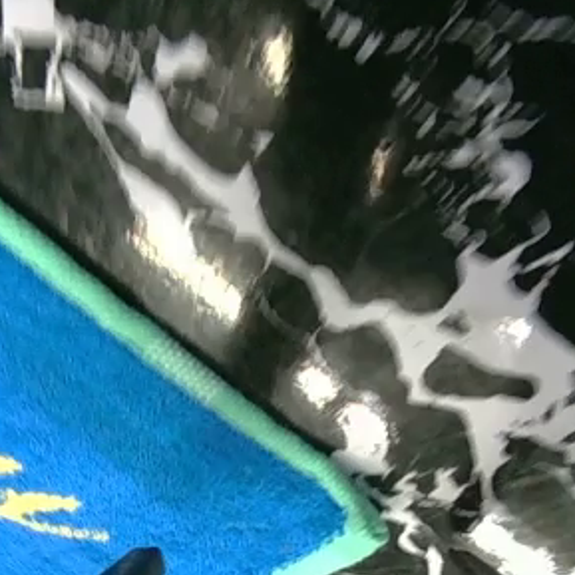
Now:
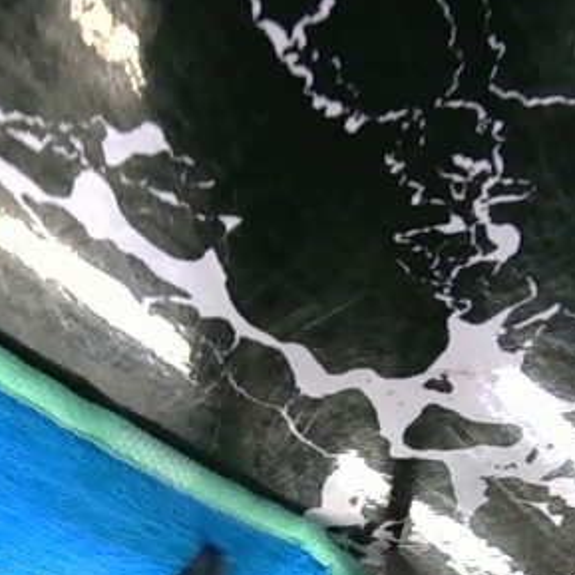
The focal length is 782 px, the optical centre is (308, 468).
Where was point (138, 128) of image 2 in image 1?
[185, 37]
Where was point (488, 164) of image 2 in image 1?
[498, 87]
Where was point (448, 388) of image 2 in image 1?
[464, 330]
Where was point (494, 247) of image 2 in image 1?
[506, 177]
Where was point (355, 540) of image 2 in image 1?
[378, 490]
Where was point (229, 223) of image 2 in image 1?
[263, 139]
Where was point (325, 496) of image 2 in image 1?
[350, 437]
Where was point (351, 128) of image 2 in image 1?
[369, 46]
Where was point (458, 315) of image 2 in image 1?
[472, 250]
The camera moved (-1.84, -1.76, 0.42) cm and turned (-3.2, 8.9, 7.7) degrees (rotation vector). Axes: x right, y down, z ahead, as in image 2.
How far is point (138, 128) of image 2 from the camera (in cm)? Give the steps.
Match in image 1: (185, 37)
Lens distortion: small
Without the rotation = (185, 37) rotated by (3.2, -8.9, -7.7) degrees = (-15, -12)
Parallax in x = -15 - 138 = -153 px
Pixels from centre = -15 - 308 = -323 px
Depth = (focal length × move right - pixels from centre × move ahead) / parallax = (782 × (-1.84) - (-323) × 0.42) / (-153) = (-1438.88 - (-135.66)) / (-153) = -1303.22 / (-153) = 8.5 cm
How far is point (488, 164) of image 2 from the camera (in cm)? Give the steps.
Match in image 1: (498, 87)
Lens distortion: small
Without the rotation = (498, 87) rotated by (3.2, -8.9, -7.7) degrees = (321, 26)
Parallax in x = 321 - 488 = -167 px
Pixels from centre = 321 - 308 = 13 px
Depth = (focal length × move right - pixels from centre × move ahead) / parallax = (782 × (-1.84) - 13 × 0.42) / (-167) = (-1438.88 - 5.46) / (-167) = -1444.34 / (-167) = 8.6 cm
